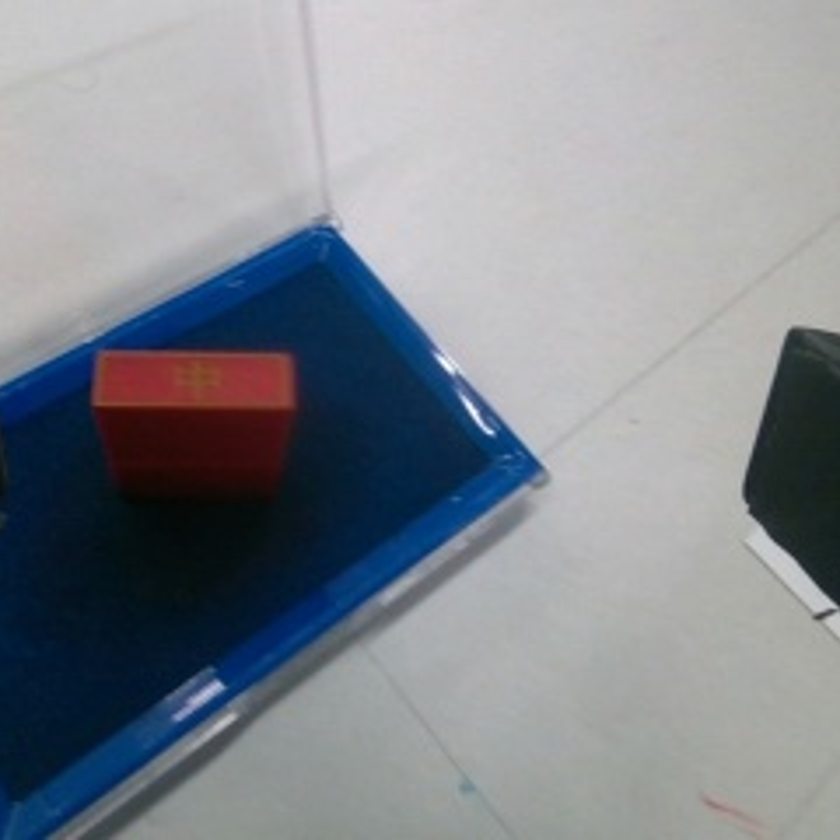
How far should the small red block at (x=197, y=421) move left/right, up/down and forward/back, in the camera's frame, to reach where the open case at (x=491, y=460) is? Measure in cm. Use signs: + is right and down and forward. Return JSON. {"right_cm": 5.9, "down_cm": 0.9, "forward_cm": 4.1}
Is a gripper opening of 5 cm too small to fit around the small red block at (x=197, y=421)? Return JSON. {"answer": false}
